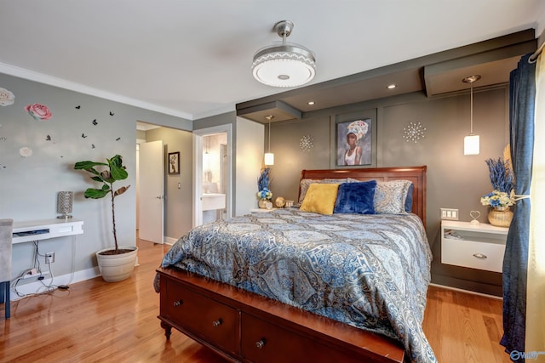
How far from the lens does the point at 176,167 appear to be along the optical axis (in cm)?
473

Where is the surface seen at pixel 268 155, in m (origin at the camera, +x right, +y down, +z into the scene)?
(-0.06, -0.43, 4.00)

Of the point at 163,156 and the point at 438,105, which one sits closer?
the point at 438,105

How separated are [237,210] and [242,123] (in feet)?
4.58

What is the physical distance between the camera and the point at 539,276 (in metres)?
1.59

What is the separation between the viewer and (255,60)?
1.84m

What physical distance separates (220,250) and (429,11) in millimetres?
2251

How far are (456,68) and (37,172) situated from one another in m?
4.46

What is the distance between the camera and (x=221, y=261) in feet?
5.58

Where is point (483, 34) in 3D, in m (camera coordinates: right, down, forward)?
(1.74, -1.21, 2.05)

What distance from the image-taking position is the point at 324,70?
2.73 meters

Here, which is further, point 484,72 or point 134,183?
point 134,183

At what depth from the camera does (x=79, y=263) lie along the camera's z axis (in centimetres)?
312

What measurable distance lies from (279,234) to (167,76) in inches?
91.1

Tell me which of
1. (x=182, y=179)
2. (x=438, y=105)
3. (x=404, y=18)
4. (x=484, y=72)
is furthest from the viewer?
(x=182, y=179)

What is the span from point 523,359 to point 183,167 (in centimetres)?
469

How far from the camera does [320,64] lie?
2561mm

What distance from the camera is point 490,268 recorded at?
2.37 m

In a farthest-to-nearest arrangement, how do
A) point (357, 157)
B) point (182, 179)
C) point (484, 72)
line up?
1. point (182, 179)
2. point (357, 157)
3. point (484, 72)

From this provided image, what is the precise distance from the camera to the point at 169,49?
227cm

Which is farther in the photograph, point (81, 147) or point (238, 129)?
point (238, 129)

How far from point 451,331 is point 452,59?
2382mm

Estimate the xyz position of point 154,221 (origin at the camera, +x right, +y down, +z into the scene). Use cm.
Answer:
(-231, 79, 488)
